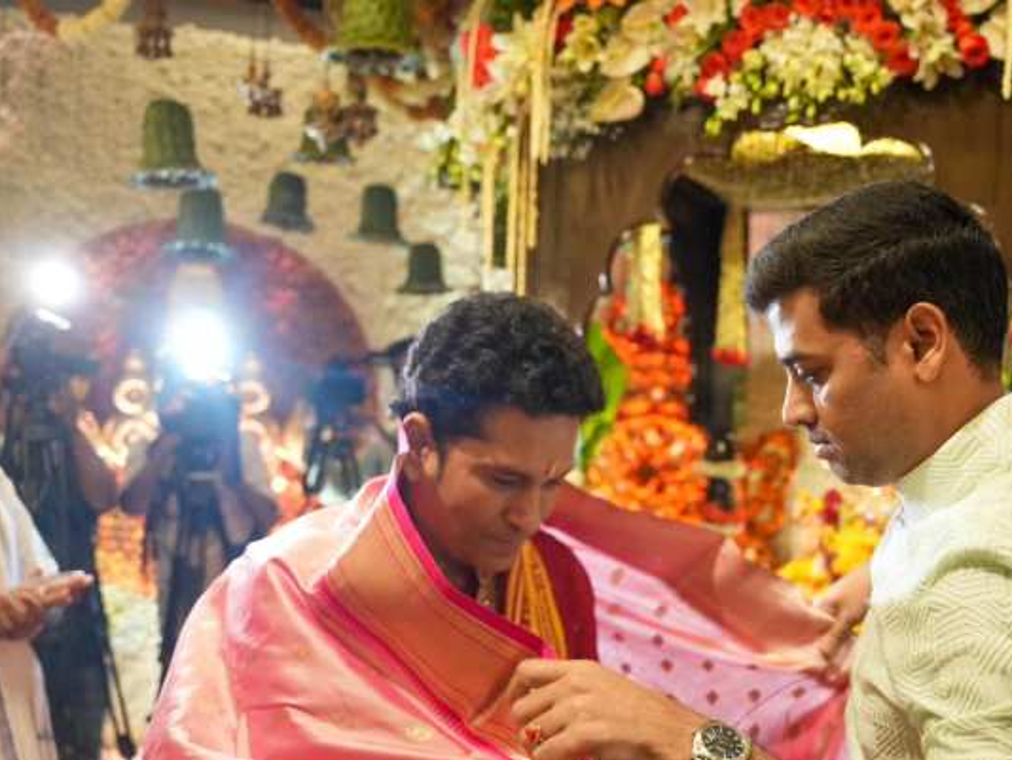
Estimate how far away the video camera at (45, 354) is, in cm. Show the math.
Opposite edges: (3, 365), (99, 365)
Real size ≈ 24.0 cm
Size in the image = 99 - 3 = 96 px
Focal length ≈ 1180 px
Distance from the camera = focal length * real size / size in the image = 1180 * 24.0 / 96 = 295.0 cm
